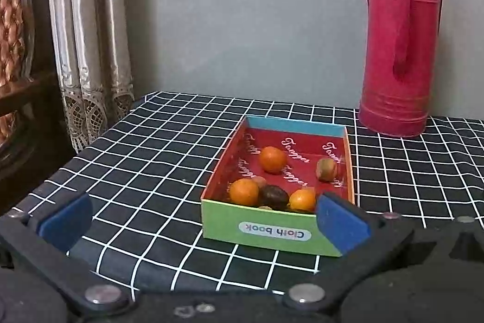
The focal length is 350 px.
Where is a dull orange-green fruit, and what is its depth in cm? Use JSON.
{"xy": [244, 190], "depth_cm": 41.5}
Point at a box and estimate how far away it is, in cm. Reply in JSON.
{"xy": [306, 142], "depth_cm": 54.2}
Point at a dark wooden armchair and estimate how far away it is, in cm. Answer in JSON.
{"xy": [4, 100], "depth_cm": 68.8}
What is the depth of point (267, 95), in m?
0.806
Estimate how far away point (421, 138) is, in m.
0.573
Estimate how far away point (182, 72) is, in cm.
86.2
